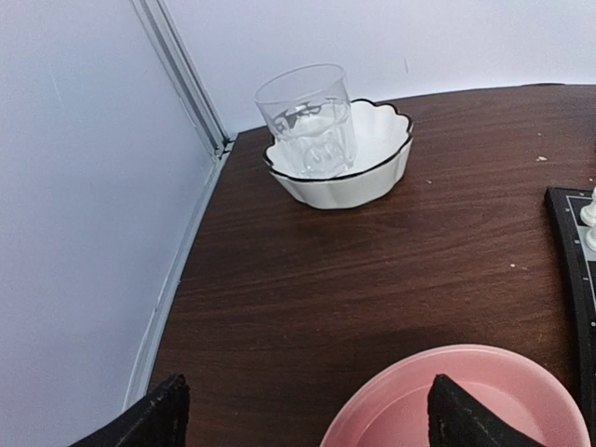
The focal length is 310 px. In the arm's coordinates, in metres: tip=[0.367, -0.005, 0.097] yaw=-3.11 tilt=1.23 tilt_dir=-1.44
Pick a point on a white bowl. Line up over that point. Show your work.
White bowl: pixel (382, 129)
Going straight down, the gripper lands at: (337, 420)
Offset right in the image ~ 0.062 m
Offset up in the image ~ 0.266 m
Image right, in the arm's axes = (cos(yaw), sin(yaw)) = (cos(-3.11), sin(-3.11)) = (-1.000, -0.032)
Image up, in the arm's axes = (-sin(yaw), cos(yaw)) = (0.032, -1.000)
Move = offset right * image right + offset up * image up = 0.062 * (-1.000, -0.032) + 0.266 * (0.032, -1.000) = (-0.053, -0.268) m
Target = tip + move = (0.367, -0.005) + (-0.053, -0.268) = (0.314, -0.273) m
Length of the move = sqrt((-0.053)**2 + (-0.268)**2) = 0.273 m
Lined up before the move (within 0.02 m)? 0.273 >= 0.02, so no
